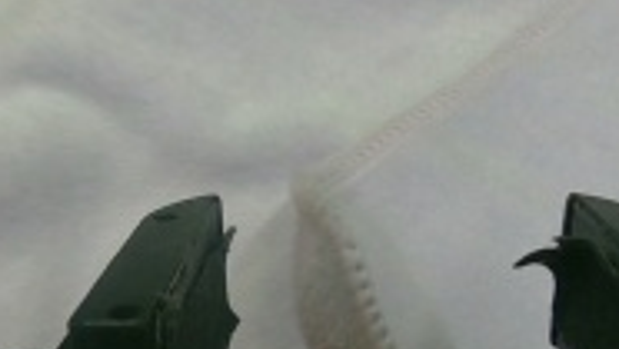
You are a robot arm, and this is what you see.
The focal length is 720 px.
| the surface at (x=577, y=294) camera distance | 9.7 cm |
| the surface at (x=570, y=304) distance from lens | 9.9 cm |
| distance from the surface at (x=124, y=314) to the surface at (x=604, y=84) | 16.0 cm |
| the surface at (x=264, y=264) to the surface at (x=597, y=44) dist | 11.5 cm |
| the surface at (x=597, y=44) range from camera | 20.5 cm |
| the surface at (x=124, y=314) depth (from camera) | 7.8 cm |
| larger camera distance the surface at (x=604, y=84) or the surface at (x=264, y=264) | the surface at (x=604, y=84) |
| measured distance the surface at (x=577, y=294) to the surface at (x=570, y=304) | 0.3 cm |
